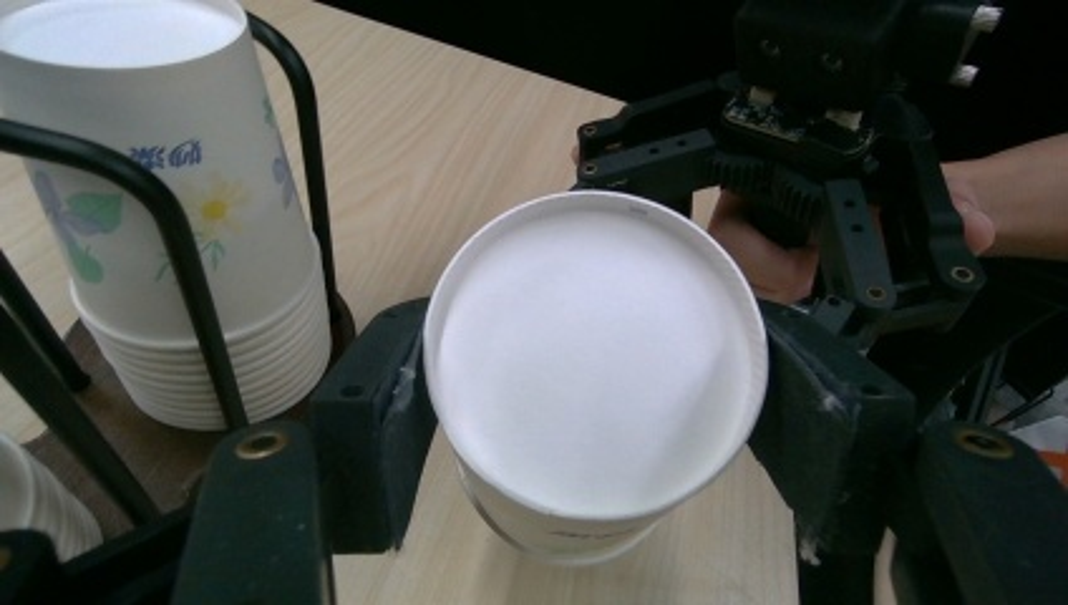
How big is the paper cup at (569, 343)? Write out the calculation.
True span ≈ 5.0 cm
Opposite edges: (477, 232), (693, 492)
Span in pixels = √((693 − 477)² + (492 − 232)²) = 338 px
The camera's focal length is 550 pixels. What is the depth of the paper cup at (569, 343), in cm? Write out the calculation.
Distance = focal length × true span ÷ span in pixels = 550 × 5.0 ÷ 338 = 8.1 cm
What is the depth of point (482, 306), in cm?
8.7
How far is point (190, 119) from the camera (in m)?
0.12
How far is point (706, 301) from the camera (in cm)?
8.8
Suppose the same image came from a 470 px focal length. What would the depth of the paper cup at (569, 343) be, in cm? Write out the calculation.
Distance = focal length × true span ÷ span in pixels = 470 × 5.0 ÷ 338 = 7.0 cm
